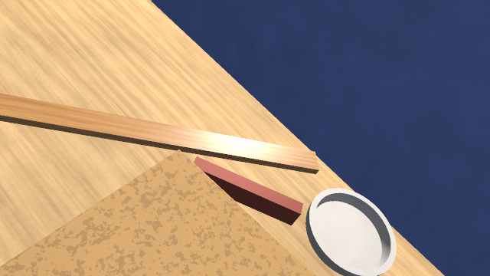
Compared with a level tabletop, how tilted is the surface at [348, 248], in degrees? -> 0
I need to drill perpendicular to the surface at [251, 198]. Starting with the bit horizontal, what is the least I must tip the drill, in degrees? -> 0
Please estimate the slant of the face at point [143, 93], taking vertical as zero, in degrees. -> 90
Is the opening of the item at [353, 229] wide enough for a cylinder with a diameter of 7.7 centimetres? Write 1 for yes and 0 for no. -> 0
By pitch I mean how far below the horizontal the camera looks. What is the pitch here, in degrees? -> 45
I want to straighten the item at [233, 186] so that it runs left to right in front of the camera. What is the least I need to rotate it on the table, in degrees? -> 15
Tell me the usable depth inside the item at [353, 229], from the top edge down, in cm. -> 0.8
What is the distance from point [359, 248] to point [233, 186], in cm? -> 8.7
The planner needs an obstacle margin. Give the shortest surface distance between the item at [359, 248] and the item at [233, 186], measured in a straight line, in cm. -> 0.6
